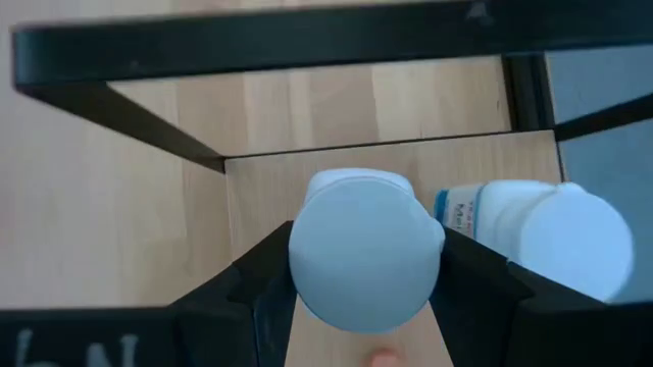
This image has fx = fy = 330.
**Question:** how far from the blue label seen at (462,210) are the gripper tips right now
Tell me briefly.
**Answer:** Close to 2.5 inches.

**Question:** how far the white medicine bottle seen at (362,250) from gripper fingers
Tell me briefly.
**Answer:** About 1.1 inches from the white medicine bottle seen at (362,250).

